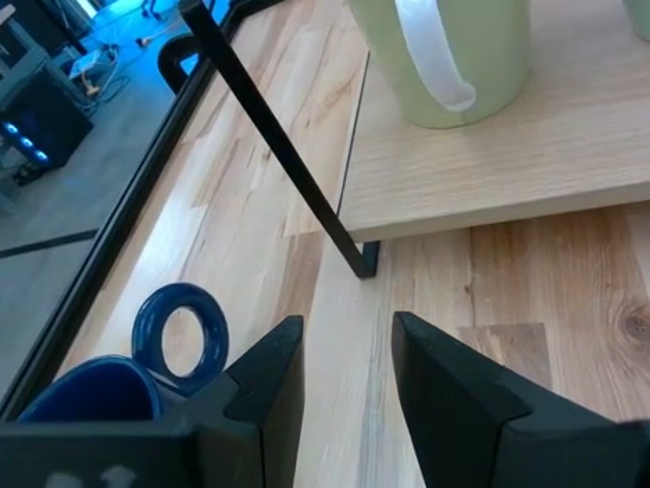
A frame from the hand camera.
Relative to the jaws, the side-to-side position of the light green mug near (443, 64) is 0.048 m to the right.
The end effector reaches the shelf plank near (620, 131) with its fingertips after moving 0.138 m to the right, 0.038 m up and 0.121 m forward.
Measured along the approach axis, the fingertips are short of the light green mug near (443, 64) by 0.107 m.
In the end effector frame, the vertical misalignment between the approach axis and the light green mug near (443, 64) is 0.066 m up.
